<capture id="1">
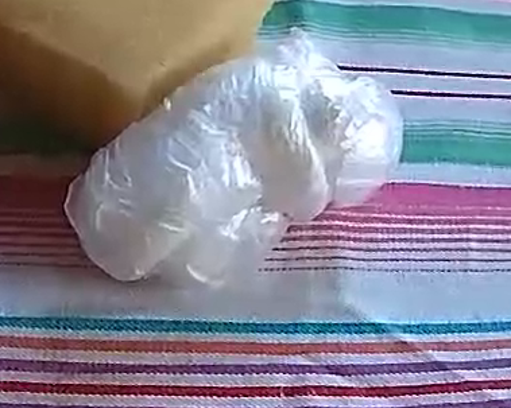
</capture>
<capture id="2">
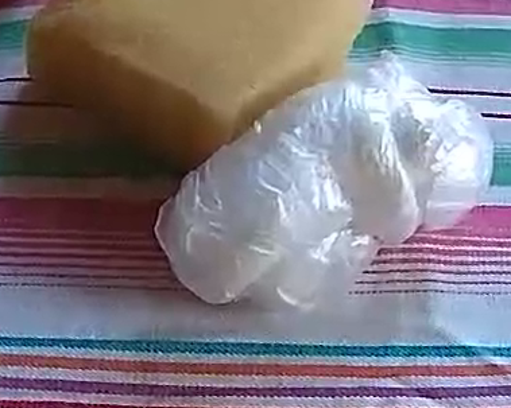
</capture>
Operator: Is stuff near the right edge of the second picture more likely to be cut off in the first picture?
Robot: No
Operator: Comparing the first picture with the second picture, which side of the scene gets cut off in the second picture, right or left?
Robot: Right
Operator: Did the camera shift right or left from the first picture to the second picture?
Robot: Left
